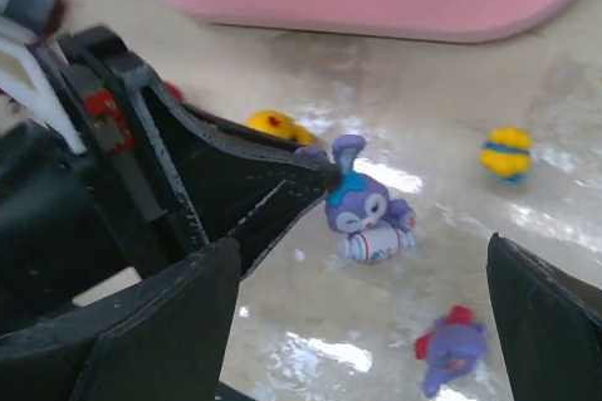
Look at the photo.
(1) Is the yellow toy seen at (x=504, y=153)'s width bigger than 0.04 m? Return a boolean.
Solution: false
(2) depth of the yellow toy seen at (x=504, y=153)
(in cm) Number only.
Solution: 28.8
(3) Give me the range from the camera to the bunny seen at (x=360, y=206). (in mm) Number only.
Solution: 253
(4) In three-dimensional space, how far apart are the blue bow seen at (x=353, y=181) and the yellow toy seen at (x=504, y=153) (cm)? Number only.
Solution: 9.6
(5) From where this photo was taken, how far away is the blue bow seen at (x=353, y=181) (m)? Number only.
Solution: 0.251
